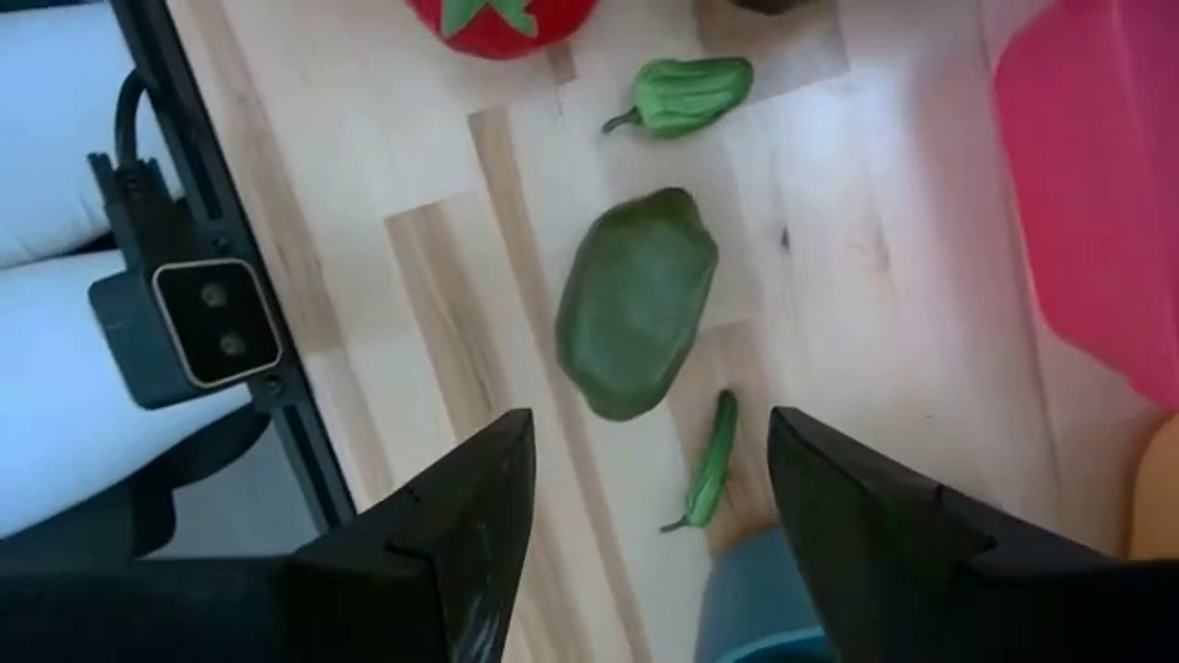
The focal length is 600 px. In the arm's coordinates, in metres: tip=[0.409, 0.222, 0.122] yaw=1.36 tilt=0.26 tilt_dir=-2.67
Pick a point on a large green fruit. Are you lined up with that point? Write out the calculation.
Large green fruit: at (645, 266)
Spot straight below the gripper: (674, 359)
Error right in the picture ≈ -0.009 m
Error up in the picture ≈ 0.028 m
Picture right, in the arm's axes = (cos(yaw), sin(yaw)) = (cos(1.36), sin(1.36)) = (0.209, 0.978)
Picture up, in the arm's axes = (-sin(yaw), cos(yaw)) = (-0.978, 0.209)
Move = error right * picture right + error up * picture up = -0.009 * (0.209, 0.978) + 0.028 * (-0.978, 0.209) = (-0.029, -0.003) m
Target = tip + move = (0.409, 0.222) + (-0.029, -0.003) = (0.380, 0.219) m
Length of the move = sqrt((-0.029)^2 + (-0.003)^2) = 0.029 m
Lined up (within 0.02 m)? 0.029 >= 0.02, so no
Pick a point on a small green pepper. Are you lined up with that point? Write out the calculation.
Small green pepper: at (686, 91)
Spot straight below the gripper: (674, 359)
Error right in the picture ≈ 0.001 m
Error up in the picture ≈ 0.083 m
Picture right, in the arm's axes = (cos(yaw), sin(yaw)) = (cos(1.36), sin(1.36)) = (0.209, 0.978)
Picture up, in the arm's axes = (-sin(yaw), cos(yaw)) = (-0.978, 0.209)
Move = error right * picture right + error up * picture up = 0.001 * (0.209, 0.978) + 0.083 * (-0.978, 0.209) = (-0.081, 0.018) m
Target = tip + move = (0.409, 0.222) + (-0.081, 0.018) = (0.328, 0.240) m
Length of the move = sqrt((-0.081)^2 + 0.018^2) = 0.083 m
Lined up (within 0.02 m)? 0.083 >= 0.02, so no
